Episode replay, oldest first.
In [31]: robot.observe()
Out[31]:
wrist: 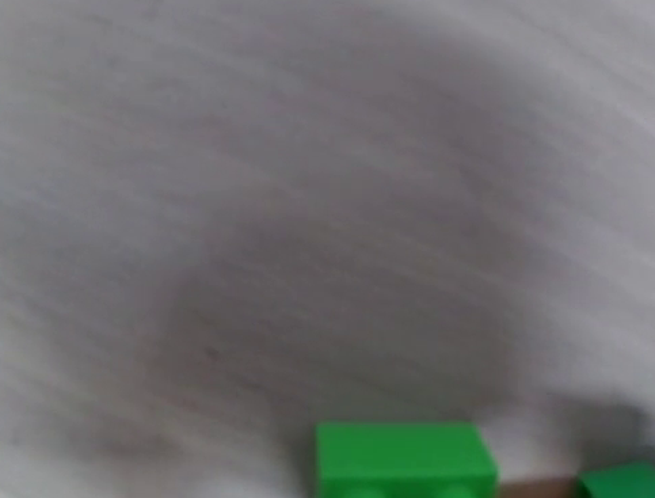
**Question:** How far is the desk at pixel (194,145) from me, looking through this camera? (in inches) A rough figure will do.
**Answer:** About 4 inches.

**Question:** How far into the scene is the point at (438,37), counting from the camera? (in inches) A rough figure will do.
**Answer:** About 4 inches.

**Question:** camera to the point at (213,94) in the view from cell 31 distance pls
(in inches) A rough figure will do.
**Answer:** About 4 inches.

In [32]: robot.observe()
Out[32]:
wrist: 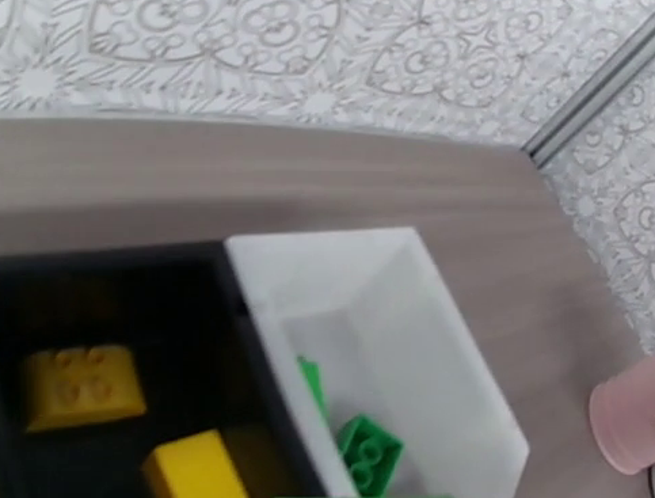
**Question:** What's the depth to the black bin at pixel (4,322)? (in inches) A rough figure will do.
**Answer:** About 8 inches.

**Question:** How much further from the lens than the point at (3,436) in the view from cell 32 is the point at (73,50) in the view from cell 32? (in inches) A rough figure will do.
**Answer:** About 7 inches.

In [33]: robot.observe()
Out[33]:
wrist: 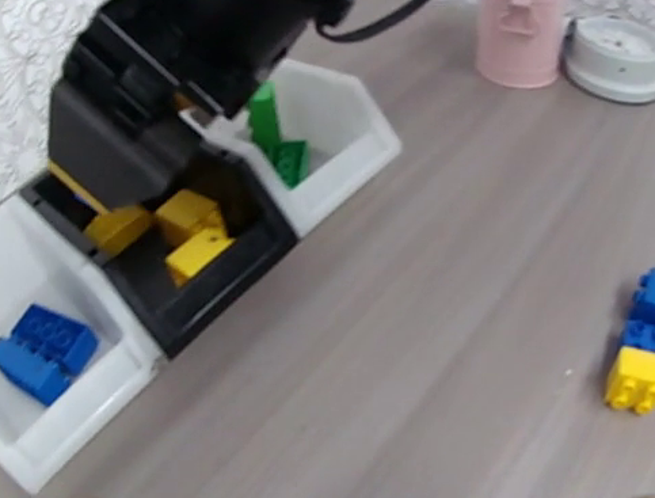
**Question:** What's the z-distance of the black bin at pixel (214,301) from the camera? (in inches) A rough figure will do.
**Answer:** About 14 inches.

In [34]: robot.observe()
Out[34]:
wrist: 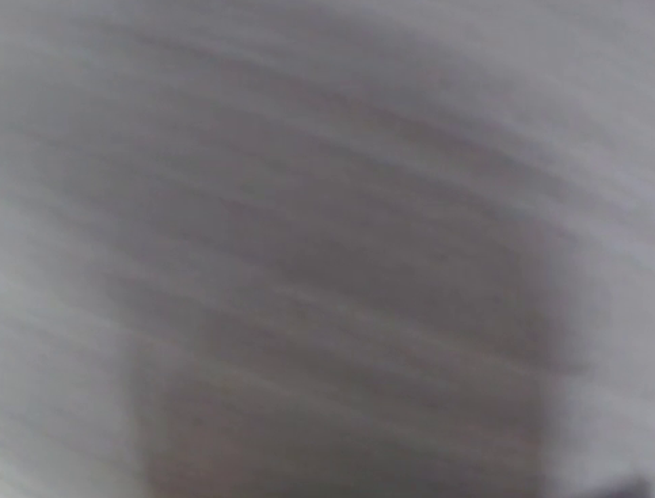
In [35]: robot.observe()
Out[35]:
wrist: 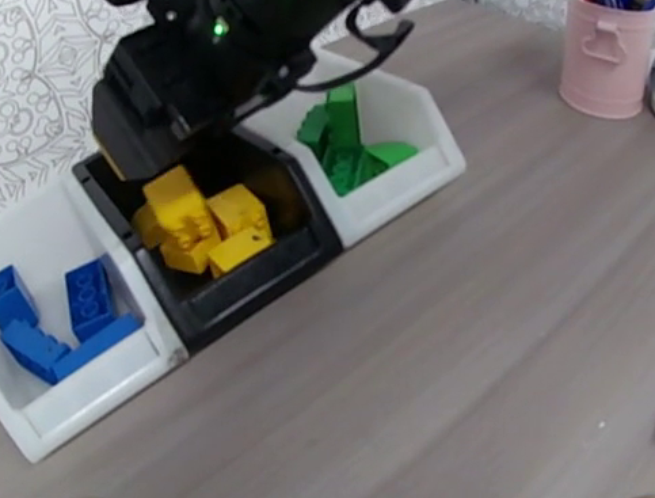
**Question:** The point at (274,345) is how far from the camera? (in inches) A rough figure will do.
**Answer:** About 14 inches.

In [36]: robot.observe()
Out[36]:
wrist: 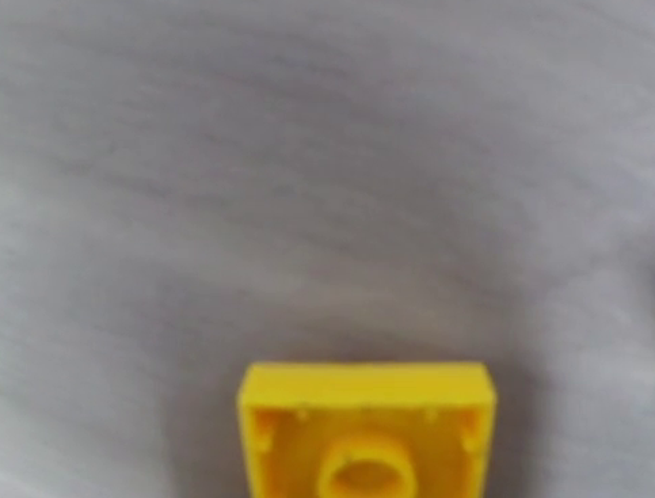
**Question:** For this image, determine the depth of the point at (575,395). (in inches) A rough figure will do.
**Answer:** About 3 inches.

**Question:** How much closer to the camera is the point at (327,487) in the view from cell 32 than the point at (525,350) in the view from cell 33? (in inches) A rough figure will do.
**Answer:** 5 inches.

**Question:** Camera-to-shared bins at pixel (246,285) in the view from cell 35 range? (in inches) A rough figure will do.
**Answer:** About 13 inches.

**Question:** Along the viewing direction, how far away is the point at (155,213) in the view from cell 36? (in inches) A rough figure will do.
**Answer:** About 3 inches.

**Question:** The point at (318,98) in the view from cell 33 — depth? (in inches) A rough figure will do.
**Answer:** About 18 inches.

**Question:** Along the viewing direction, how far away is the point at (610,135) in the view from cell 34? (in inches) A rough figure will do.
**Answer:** About 3 inches.

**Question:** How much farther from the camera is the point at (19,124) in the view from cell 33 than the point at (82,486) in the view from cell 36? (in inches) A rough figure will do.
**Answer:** 17 inches.

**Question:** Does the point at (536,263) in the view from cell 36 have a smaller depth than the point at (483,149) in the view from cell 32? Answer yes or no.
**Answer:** Yes.

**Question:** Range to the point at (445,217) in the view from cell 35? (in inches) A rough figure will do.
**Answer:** About 16 inches.

